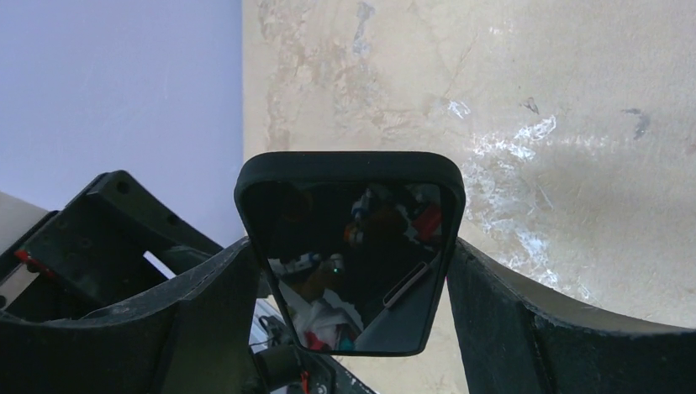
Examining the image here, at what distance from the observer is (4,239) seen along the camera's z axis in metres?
0.184

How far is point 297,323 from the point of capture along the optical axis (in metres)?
0.170

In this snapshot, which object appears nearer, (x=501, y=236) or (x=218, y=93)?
(x=501, y=236)

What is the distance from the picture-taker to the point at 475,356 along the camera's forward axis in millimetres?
108

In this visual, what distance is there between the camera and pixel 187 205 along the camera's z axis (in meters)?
0.740

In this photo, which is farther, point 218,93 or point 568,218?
point 218,93

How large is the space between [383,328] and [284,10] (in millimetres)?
520

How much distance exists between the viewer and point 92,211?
0.203 metres

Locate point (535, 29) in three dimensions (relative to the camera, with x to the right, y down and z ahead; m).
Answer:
(0.139, -0.124, 0.265)

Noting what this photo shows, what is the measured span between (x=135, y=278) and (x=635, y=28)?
33.8 centimetres

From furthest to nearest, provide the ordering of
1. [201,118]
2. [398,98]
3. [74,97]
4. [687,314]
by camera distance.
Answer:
[201,118]
[74,97]
[398,98]
[687,314]

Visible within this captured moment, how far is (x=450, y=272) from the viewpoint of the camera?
0.462 ft

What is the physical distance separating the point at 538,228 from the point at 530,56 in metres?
0.130

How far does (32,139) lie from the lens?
0.586 m

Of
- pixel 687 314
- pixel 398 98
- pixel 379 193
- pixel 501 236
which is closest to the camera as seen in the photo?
pixel 379 193

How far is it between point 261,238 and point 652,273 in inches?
9.50

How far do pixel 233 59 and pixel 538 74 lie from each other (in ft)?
2.048

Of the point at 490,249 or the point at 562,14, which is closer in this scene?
the point at 562,14

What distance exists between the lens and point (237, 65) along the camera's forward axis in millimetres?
741

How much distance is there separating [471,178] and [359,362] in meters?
0.294

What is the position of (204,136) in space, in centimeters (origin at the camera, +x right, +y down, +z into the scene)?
(-28.5, -12.0, 73.4)

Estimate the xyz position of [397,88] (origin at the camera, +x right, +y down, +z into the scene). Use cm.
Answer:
(5.1, -11.3, 38.0)

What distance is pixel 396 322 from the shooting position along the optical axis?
16.8cm
